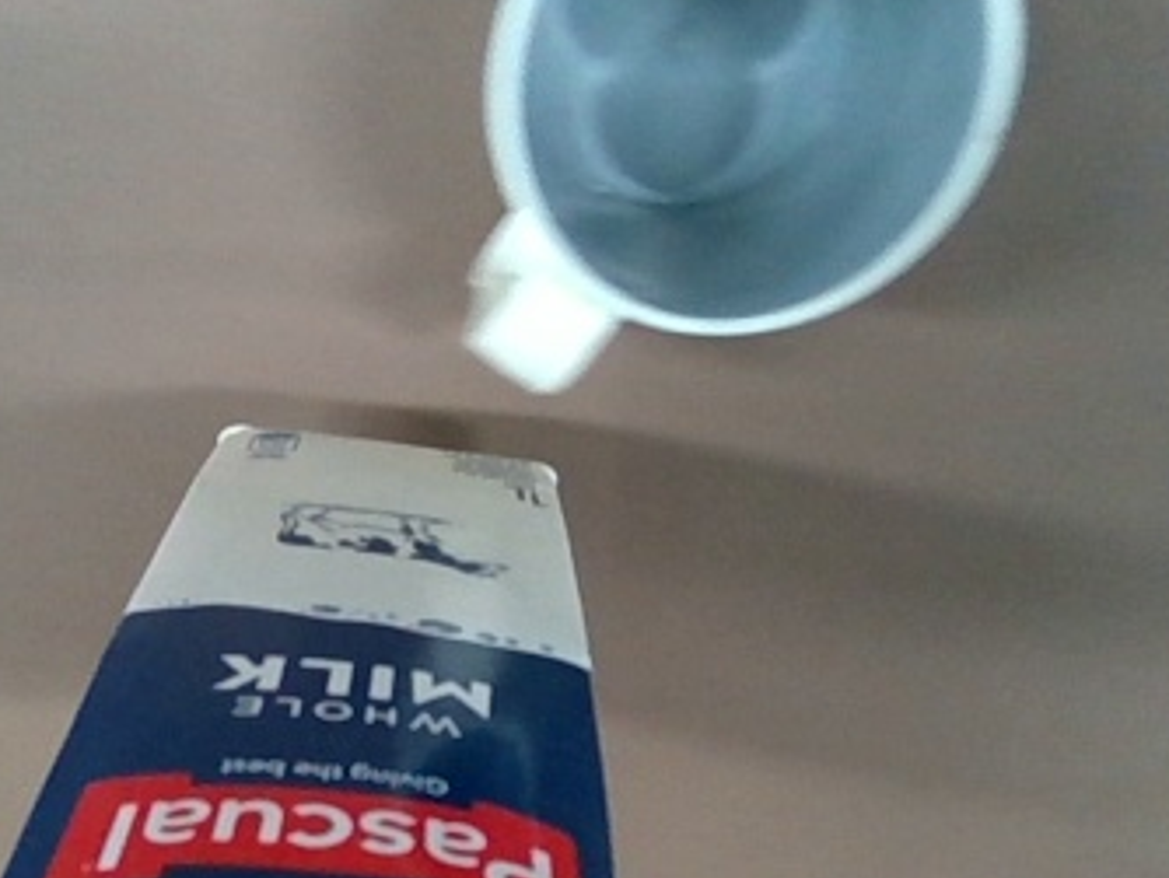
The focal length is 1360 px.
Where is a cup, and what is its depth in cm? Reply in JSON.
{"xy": [750, 75], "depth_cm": 30.2}
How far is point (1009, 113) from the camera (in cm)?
30.3
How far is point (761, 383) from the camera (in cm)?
33.5
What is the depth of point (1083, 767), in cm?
37.7
